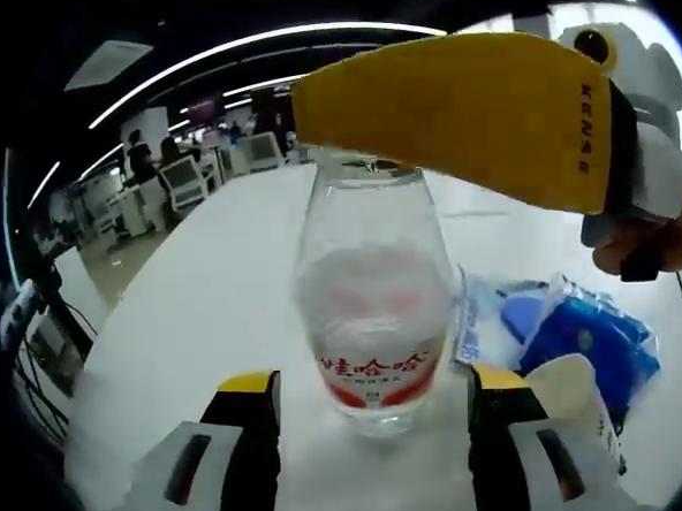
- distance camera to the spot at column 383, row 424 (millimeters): 111
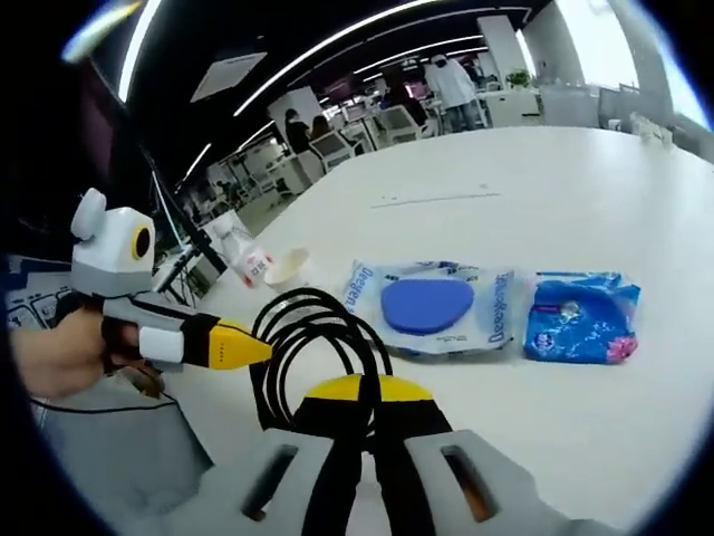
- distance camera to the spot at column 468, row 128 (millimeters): 2147
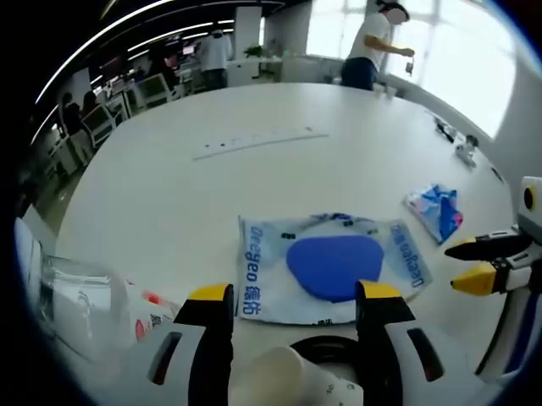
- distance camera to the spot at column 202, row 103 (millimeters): 520
